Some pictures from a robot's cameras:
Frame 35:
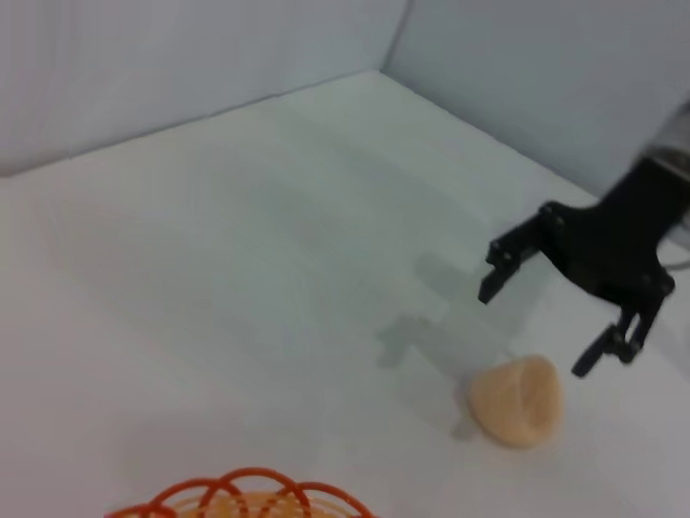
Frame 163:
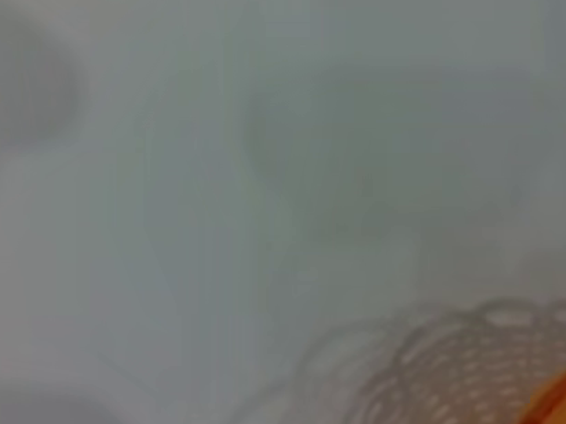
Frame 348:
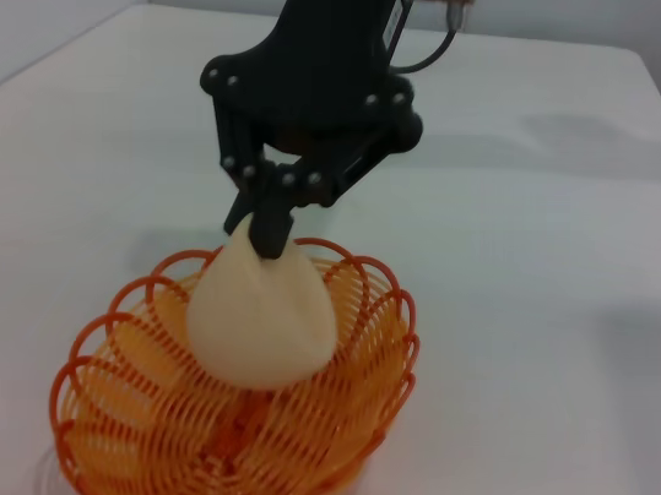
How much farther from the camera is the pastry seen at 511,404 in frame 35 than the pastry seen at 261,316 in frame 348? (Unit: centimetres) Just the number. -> 15.4
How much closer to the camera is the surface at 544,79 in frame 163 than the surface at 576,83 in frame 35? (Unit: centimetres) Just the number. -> 56.7
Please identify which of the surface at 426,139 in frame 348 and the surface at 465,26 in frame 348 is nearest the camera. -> surface at 426,139 in frame 348
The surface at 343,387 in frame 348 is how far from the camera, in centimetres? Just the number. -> 32.8
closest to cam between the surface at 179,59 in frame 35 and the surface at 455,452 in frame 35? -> surface at 455,452 in frame 35
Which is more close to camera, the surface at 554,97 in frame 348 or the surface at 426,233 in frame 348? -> surface at 426,233 in frame 348
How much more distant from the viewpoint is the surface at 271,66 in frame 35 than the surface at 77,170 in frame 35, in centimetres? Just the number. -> 20.1
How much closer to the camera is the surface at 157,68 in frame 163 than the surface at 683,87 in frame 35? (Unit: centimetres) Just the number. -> 59.0
